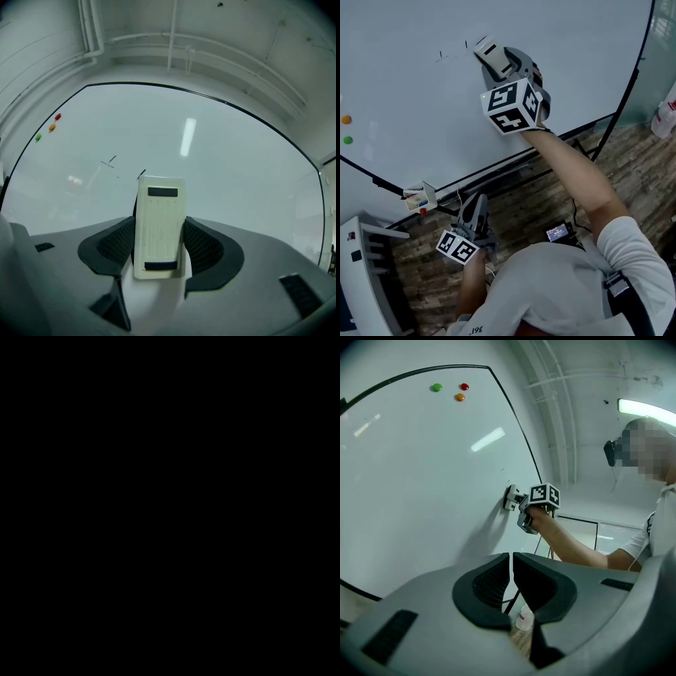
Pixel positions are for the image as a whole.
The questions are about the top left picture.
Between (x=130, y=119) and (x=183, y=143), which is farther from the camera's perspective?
(x=130, y=119)

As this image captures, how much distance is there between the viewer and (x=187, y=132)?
18.1cm

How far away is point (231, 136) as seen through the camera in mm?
185

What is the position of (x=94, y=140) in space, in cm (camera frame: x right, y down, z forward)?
(-15.0, -5.7, 16.8)

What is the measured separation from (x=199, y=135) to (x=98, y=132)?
206 millimetres

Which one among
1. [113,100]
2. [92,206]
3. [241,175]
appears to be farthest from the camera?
[113,100]

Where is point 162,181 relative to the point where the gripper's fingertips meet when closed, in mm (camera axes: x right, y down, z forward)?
(6, -38, 2)

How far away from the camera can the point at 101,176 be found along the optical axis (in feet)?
0.451

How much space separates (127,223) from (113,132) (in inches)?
6.83

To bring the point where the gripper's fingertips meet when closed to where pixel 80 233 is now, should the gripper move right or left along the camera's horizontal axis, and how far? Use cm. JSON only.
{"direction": "left", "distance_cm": 5.3}

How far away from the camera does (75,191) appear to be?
12.4cm

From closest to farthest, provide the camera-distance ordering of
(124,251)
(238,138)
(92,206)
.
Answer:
(124,251), (92,206), (238,138)

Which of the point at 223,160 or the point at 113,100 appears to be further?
the point at 113,100

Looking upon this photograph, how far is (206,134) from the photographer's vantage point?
0.596 ft

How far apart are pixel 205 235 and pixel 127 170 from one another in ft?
0.427

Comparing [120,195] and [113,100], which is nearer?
[120,195]

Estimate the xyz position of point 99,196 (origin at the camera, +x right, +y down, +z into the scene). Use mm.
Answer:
(-100, 42, 125)

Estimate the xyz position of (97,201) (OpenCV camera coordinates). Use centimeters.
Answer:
(-10.3, 4.9, 12.2)

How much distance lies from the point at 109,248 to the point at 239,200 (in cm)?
17.0

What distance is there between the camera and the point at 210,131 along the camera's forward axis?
18.5cm

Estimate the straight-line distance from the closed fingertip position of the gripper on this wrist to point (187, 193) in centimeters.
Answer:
5.1

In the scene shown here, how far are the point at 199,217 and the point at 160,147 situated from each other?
0.122 m

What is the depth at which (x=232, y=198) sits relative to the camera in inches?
5.21

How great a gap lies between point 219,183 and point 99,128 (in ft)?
0.843

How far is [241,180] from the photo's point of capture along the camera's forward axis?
5.68 inches

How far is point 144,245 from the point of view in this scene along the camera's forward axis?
0.286ft

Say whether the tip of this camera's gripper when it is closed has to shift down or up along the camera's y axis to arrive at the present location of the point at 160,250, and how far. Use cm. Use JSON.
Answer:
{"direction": "down", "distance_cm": 3.4}
